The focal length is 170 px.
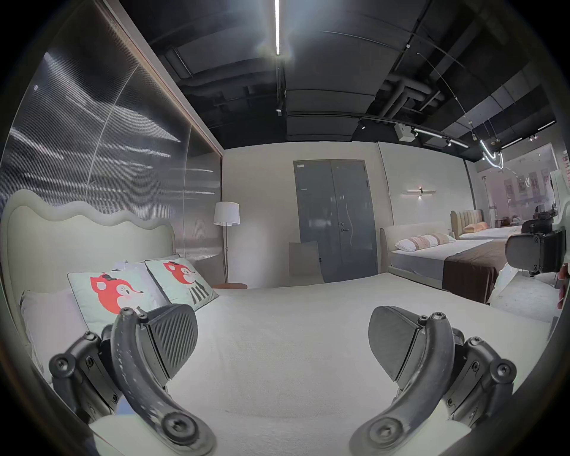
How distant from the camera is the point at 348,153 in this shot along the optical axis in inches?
119.56

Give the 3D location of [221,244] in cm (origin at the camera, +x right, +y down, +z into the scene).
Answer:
(-110.1, 28.9, 274.8)

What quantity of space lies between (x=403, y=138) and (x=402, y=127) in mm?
275

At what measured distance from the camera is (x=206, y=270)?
2.138 metres

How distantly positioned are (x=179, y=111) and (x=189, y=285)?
2025 mm

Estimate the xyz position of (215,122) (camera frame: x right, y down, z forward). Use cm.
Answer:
(-156.6, -235.7, 311.5)

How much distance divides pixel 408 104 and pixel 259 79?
141.51 inches

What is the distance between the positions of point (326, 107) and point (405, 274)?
9.341ft

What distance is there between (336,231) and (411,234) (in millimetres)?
1539

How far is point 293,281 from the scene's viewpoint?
5.893ft

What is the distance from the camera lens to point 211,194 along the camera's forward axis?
101.26 inches

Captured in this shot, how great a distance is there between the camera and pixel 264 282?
2806 mm

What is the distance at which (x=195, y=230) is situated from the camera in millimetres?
1986

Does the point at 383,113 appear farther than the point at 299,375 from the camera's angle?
Yes

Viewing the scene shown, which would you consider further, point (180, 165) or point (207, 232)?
point (207, 232)

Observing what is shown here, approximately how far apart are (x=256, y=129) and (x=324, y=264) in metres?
2.972

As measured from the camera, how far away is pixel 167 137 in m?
1.357

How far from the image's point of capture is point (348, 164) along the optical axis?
9.912ft

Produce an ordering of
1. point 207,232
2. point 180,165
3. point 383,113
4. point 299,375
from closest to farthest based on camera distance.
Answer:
point 299,375 → point 180,165 → point 207,232 → point 383,113

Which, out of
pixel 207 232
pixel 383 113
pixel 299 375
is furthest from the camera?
pixel 383 113

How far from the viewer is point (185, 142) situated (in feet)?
5.739

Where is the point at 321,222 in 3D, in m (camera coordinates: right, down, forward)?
(0.646, -0.085, 2.945)

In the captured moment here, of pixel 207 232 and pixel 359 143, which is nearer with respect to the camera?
pixel 207 232
